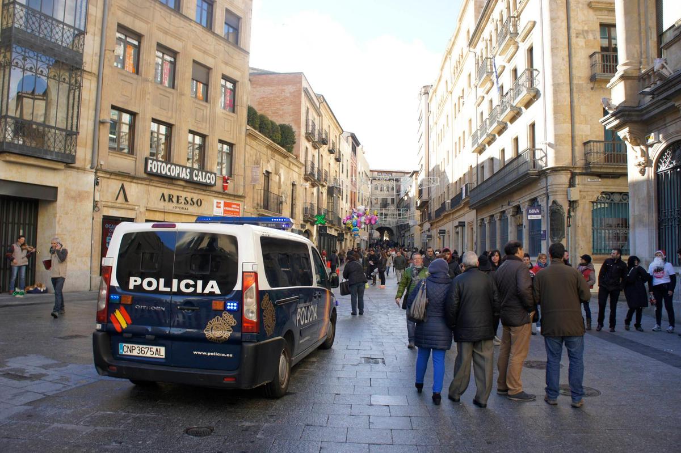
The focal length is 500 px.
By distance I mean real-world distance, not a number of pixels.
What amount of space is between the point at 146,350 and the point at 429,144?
57.5 m

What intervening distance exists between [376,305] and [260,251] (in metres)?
11.4

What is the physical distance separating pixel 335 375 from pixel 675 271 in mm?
9359

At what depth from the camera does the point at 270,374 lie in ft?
17.0

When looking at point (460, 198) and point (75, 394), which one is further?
point (460, 198)

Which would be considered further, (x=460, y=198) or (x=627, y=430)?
(x=460, y=198)

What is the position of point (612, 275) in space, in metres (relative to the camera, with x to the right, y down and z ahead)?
(5.89, 1.06, 10.77)

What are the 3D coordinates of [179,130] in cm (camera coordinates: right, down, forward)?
(-714, -426, 2211)

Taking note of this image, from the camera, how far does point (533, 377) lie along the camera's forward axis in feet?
22.5

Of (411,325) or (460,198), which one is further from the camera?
(460,198)

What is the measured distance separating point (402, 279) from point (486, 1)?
29.7 metres

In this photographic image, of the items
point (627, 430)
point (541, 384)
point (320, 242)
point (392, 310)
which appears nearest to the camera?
point (627, 430)

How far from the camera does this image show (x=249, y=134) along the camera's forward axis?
1057 inches

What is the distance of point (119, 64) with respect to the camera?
19578mm

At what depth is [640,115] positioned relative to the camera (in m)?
12.8

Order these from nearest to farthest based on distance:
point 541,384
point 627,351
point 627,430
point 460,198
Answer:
1. point 627,430
2. point 541,384
3. point 627,351
4. point 460,198

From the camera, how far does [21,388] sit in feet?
18.6

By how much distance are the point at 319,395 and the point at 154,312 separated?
6.86ft

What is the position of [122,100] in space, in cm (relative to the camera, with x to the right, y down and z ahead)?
(-850, -493, 1939)

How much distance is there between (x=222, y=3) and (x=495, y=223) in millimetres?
19770

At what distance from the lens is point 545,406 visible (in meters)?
5.48

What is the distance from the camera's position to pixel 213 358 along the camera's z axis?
4.99 m

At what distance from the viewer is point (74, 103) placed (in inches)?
666
